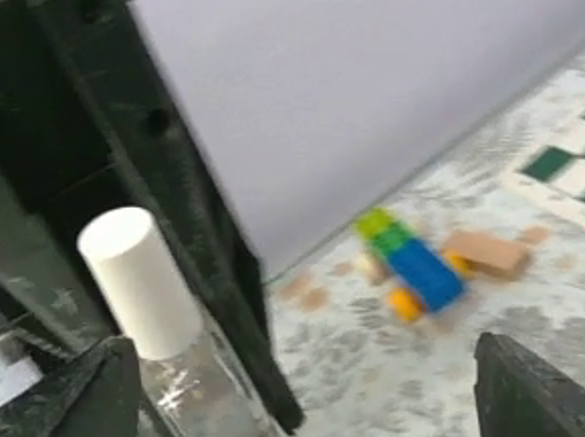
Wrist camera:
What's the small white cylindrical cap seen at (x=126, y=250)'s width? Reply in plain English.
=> A grasp on the small white cylindrical cap seen at (x=126, y=250) requires a jaw opening of about 1.5 centimeters.
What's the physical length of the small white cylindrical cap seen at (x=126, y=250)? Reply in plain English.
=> The overall length of the small white cylindrical cap seen at (x=126, y=250) works out to 3.3 centimeters.
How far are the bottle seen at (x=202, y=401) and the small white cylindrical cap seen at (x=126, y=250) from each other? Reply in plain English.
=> The vector from the bottle seen at (x=202, y=401) to the small white cylindrical cap seen at (x=126, y=250) has a length of 4.1 centimeters.
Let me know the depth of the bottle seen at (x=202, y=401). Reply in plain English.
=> The range from the camera to the bottle seen at (x=202, y=401) is 19.0 centimeters.
